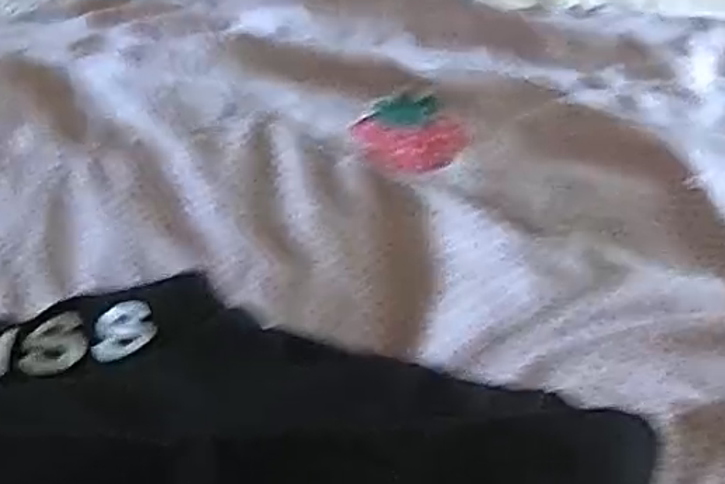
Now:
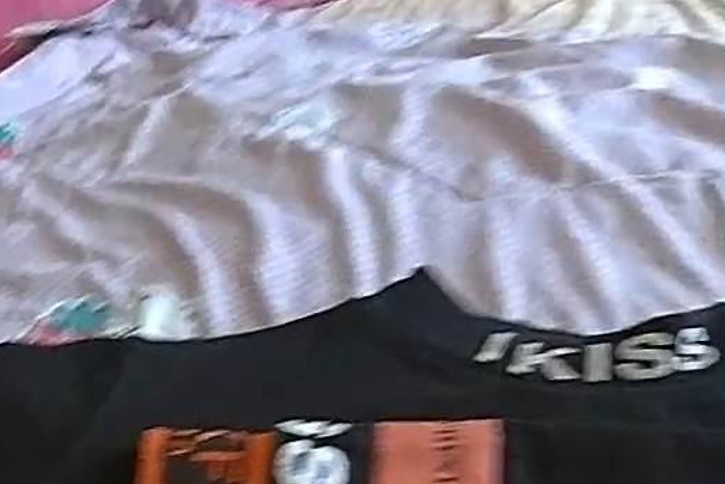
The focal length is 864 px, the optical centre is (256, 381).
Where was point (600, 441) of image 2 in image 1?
out of view
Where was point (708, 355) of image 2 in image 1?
[139, 337]
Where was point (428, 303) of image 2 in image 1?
out of view
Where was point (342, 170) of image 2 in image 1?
out of view
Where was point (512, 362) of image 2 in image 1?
out of view
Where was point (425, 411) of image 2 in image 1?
out of view
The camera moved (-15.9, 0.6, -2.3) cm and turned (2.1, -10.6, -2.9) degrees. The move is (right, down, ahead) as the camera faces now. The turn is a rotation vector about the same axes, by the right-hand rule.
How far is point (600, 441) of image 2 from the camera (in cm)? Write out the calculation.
Same point in image 1: out of view, so can't triangulate
Depth by eye ≈ 27.8 cm
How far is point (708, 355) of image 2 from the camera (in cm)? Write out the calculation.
Same point in image 1: (139, 337)
Lens distortion: too large to triangulate
Depth by eye ≈ 30.0 cm
